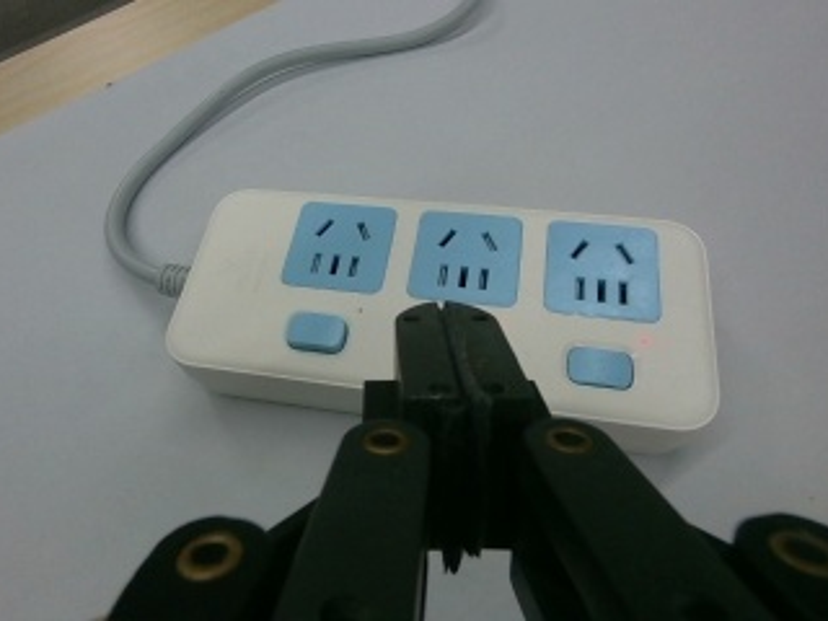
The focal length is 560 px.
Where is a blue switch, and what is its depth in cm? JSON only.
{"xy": [599, 368], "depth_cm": 16.0}
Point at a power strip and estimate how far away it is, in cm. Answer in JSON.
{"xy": [316, 265], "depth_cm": 18.7}
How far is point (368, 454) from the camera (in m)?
0.070
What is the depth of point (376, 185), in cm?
23.8
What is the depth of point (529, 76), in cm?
26.0
